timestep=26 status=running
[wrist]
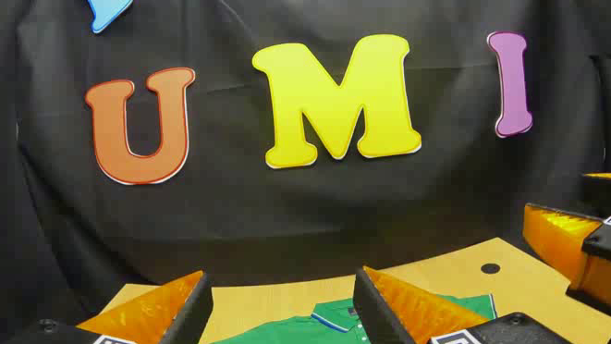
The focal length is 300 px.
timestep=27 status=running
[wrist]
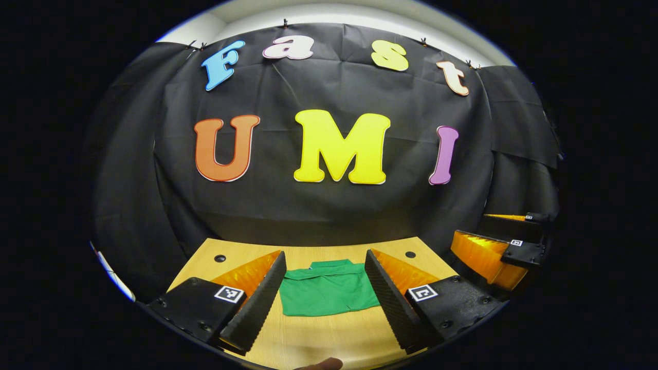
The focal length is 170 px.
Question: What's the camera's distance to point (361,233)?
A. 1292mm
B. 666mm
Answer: B

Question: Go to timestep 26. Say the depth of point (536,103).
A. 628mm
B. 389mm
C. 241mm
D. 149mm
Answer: A

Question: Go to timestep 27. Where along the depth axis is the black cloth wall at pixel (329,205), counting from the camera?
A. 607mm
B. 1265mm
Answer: A

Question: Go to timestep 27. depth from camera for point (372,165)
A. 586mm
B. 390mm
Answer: A

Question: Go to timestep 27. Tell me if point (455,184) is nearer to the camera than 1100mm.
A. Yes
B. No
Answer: A

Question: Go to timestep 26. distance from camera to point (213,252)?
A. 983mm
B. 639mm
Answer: B

